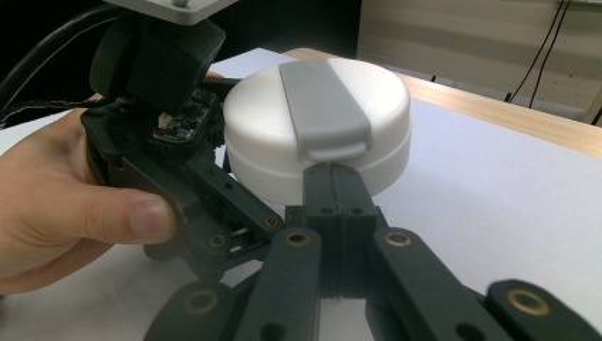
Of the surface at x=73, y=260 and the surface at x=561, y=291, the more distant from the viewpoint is the surface at x=561, y=291.
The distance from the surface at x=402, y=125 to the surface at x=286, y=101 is 41 mm.
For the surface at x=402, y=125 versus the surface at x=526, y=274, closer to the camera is the surface at x=402, y=125.
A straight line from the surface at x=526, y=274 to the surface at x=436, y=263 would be 169 mm long.
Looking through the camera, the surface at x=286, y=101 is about 110 mm away.
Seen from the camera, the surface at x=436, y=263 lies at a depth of 61 mm.
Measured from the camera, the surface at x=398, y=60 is 1500 mm away.
